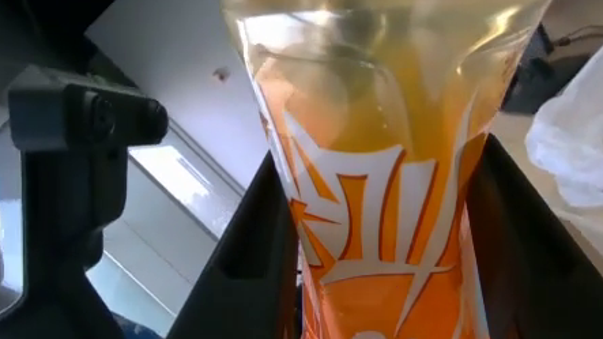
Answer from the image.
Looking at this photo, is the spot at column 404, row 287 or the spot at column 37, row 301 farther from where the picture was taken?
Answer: the spot at column 37, row 301
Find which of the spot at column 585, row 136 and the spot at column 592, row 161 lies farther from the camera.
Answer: the spot at column 585, row 136
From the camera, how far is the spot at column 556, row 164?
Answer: 0.522 meters
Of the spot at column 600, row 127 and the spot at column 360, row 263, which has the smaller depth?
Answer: the spot at column 360, row 263
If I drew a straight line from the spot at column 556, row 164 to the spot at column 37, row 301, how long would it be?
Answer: 0.538 meters
